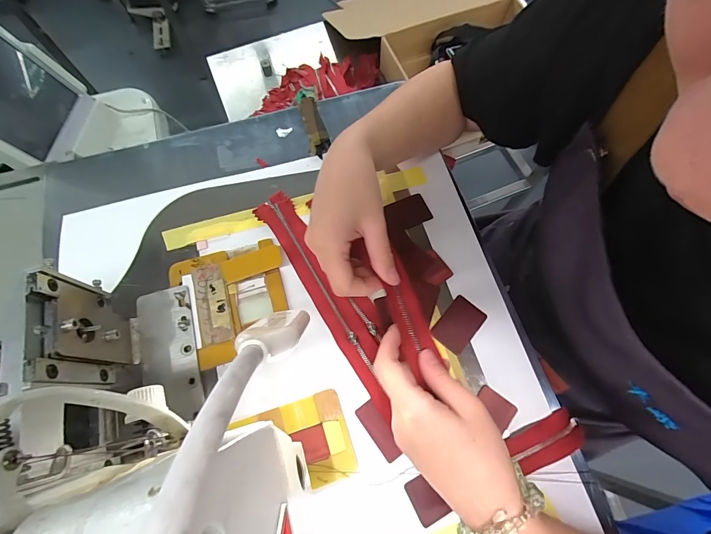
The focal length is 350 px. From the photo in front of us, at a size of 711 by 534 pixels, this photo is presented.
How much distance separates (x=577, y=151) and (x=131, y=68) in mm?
1766

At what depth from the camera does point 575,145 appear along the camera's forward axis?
9.72 inches

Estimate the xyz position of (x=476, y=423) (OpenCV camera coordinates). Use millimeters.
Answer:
(80, 104, 232)

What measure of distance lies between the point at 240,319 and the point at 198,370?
0.06 m

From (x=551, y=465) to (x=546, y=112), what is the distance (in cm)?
28.7

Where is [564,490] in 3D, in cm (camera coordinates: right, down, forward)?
(17.7, 18.9, 29.5)

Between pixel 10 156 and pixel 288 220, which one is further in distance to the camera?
pixel 10 156

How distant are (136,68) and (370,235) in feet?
5.55

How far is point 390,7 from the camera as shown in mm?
986

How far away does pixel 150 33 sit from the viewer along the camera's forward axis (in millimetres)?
1714

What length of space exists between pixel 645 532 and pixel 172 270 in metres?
0.77

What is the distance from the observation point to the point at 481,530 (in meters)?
0.22

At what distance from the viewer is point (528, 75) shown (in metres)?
0.26

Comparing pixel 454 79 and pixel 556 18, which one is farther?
pixel 454 79

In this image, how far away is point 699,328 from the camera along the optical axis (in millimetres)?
220

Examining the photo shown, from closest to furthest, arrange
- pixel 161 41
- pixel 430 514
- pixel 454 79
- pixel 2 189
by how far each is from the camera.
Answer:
pixel 430 514, pixel 454 79, pixel 2 189, pixel 161 41

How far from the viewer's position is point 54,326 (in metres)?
0.25

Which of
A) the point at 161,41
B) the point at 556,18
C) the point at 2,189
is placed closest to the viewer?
the point at 556,18

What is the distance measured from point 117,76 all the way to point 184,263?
1.51 m

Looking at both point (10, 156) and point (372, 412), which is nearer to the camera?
point (372, 412)

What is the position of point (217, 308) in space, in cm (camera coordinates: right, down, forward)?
(-13.6, 4.1, 34.3)

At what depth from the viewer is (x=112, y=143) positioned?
0.57 metres

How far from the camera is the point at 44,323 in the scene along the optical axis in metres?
0.25
